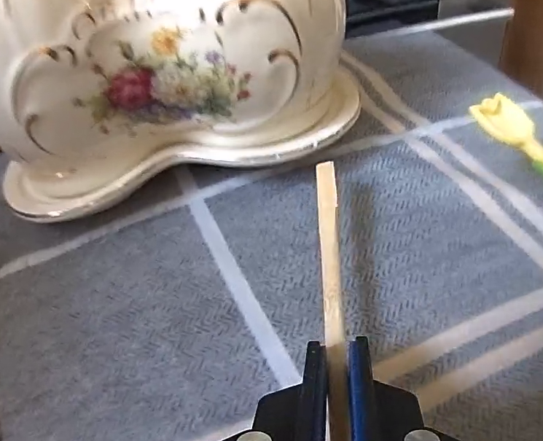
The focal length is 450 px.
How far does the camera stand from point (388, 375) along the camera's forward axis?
13.7 cm

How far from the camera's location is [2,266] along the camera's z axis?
0.19 meters

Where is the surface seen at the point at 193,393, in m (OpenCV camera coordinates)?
(-0.028, 0.057, 0.142)

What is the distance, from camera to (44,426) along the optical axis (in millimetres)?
136

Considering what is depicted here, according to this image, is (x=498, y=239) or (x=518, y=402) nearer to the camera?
(x=518, y=402)

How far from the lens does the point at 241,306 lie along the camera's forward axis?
0.17 metres

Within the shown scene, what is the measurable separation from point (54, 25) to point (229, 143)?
0.09 metres

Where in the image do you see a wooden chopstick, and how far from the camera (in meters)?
(329, 244), 0.157 meters

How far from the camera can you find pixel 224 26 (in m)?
0.15

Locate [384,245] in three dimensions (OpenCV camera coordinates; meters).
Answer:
(0.045, 0.010, 0.177)

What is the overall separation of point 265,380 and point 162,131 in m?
0.11

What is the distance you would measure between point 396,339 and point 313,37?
0.379 ft

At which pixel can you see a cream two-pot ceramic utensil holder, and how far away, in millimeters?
(136, 55), 155 millimeters

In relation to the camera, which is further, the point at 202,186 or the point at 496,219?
the point at 202,186

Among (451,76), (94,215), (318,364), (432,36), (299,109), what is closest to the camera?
(318,364)

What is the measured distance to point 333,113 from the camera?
205 mm

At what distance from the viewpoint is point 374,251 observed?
175mm

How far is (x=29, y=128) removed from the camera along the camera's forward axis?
0.15m

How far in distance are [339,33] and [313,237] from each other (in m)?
0.09
